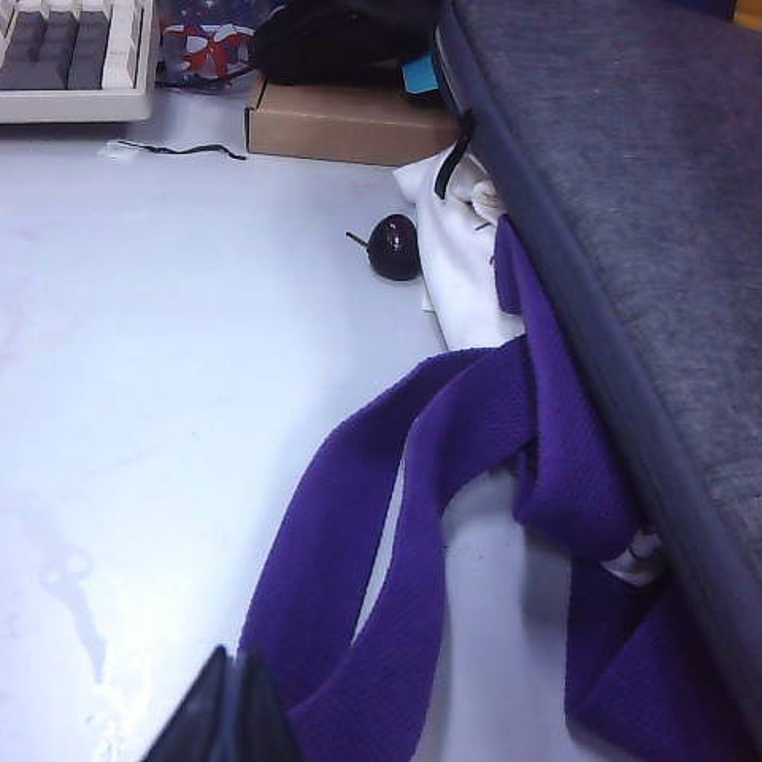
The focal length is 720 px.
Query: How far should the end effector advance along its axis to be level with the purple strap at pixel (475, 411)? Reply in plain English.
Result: Around 12.5 centimetres forward.
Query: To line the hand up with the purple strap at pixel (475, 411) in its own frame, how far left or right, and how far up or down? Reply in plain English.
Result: The in-plane displacement from the gripper axis to the purple strap at pixel (475, 411) amounts to 6.0 centimetres right and 4.5 centimetres down.
